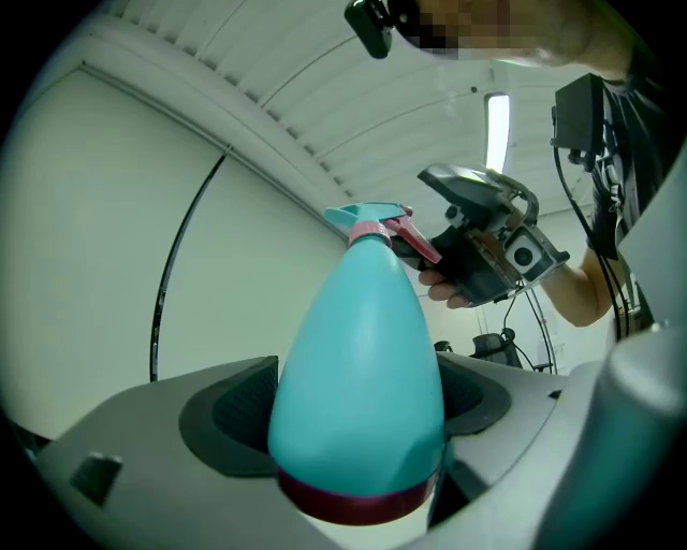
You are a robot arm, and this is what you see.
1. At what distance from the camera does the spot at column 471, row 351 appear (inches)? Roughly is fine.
65
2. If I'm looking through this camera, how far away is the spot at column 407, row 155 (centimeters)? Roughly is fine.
148
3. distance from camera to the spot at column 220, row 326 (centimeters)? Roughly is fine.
81
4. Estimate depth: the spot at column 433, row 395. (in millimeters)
61
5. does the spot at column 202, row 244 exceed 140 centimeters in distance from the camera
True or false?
False.
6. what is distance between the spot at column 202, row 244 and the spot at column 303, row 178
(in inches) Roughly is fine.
43
